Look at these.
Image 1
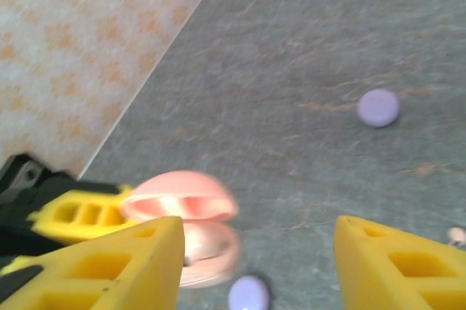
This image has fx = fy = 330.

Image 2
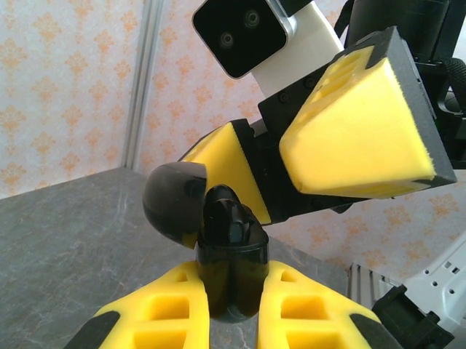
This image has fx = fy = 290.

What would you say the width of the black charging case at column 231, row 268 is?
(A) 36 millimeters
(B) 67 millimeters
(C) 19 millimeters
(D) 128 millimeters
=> C
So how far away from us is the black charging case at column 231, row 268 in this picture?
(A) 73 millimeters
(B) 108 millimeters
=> A
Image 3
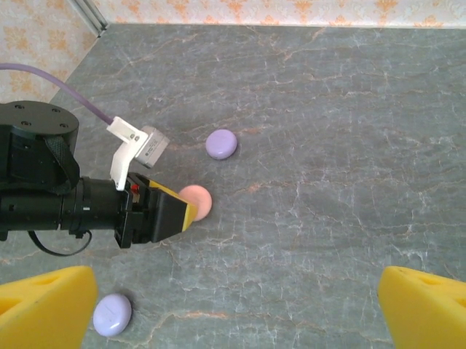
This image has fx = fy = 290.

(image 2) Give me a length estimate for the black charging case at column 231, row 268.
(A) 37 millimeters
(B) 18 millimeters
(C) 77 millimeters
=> A
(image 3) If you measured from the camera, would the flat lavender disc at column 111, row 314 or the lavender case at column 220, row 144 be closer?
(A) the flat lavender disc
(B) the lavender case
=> A
